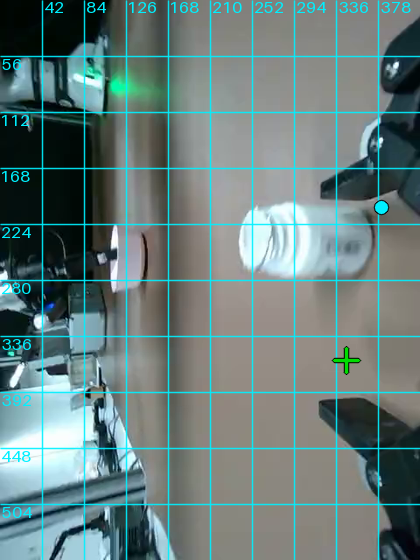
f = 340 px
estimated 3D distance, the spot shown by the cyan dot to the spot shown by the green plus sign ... 0.080 m
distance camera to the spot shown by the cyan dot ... 0.156 m
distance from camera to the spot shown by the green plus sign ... 0.177 m
